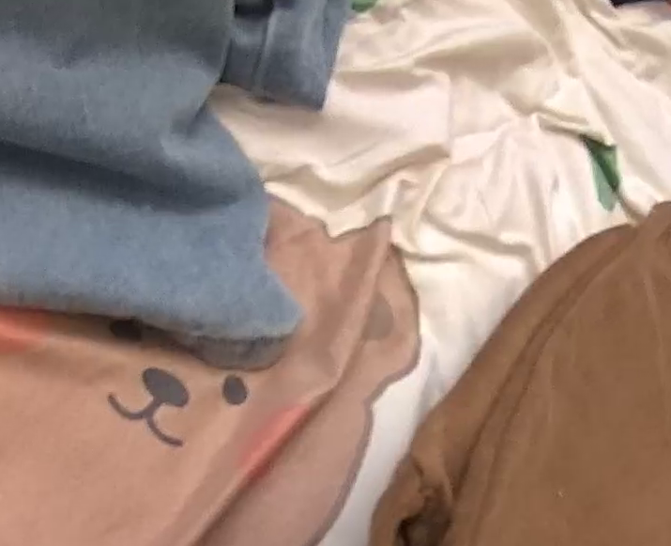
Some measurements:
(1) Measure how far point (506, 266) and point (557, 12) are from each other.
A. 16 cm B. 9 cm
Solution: A
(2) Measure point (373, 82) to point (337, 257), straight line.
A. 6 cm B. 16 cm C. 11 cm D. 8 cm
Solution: D
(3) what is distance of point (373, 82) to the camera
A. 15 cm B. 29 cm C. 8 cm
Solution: B
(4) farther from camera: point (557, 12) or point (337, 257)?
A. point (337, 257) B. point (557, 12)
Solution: B
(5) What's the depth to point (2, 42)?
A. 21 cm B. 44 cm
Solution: A
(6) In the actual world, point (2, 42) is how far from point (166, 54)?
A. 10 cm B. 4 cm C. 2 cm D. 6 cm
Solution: D
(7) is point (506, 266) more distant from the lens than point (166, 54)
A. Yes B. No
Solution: A
